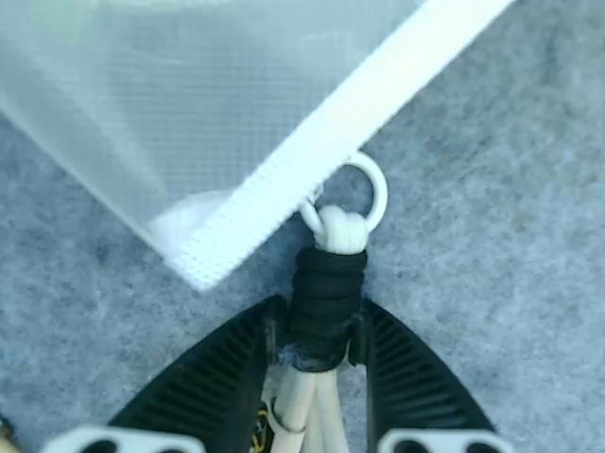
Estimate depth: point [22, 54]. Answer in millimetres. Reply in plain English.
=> From where the picture was taken, point [22, 54] is about 99 mm away.
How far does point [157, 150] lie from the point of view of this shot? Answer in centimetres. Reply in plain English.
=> In this image, the depth of point [157, 150] is roughly 10.6 cm.
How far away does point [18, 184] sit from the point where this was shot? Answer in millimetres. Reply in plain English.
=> The z-distance from the camera to point [18, 184] is 108 mm.
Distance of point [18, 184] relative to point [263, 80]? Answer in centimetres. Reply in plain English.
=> The distance separating point [263, 80] and point [18, 184] is roughly 6.8 cm.
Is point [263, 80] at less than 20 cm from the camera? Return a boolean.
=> True
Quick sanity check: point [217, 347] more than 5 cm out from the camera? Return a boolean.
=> True
